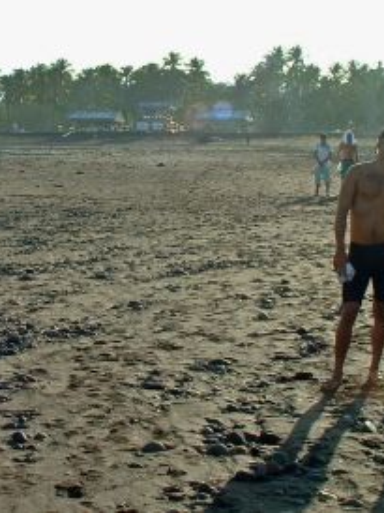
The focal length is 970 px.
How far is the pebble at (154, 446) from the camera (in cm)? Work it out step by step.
Endpoints: (141, 447), (167, 447)
Real size: about 15.3 cm
Apparent size = 167 - 141 = 26 px
Distance from the camera = focal length * real size / apparent size = 970 * 15.3 / 26 = 570.8 cm
